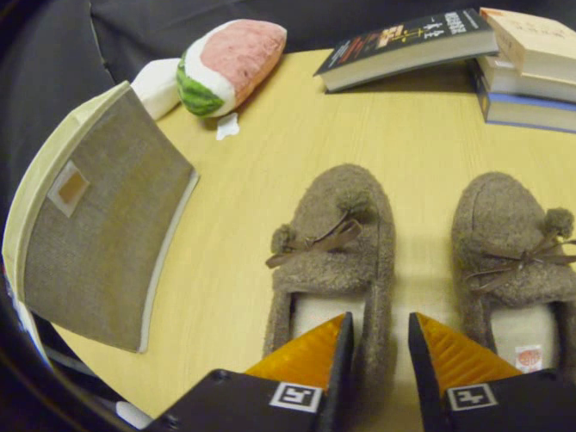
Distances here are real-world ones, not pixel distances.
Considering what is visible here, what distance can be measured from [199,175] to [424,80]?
37.0cm

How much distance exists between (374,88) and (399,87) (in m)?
0.040

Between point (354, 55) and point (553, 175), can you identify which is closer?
point (553, 175)

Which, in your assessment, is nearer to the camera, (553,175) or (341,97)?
(553,175)

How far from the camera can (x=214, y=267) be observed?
10.43 inches

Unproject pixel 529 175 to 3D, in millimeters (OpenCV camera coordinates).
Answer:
(236, -45, 196)

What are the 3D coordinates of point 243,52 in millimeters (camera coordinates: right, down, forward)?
(-103, -296, 381)

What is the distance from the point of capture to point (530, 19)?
0.193m

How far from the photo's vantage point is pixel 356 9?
0.463m

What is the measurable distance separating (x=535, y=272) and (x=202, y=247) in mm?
290

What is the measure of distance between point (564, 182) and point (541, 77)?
14.4cm

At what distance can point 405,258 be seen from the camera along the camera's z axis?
20.0 centimetres

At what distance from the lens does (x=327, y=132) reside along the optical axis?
0.331 m

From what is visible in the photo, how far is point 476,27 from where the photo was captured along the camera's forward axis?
20.7 centimetres

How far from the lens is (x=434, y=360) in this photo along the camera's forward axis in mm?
87

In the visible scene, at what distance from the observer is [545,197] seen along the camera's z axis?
17.5 cm

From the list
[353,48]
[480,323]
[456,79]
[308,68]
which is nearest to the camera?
[480,323]

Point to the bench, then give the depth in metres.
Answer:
(419, 128), 0.284 metres
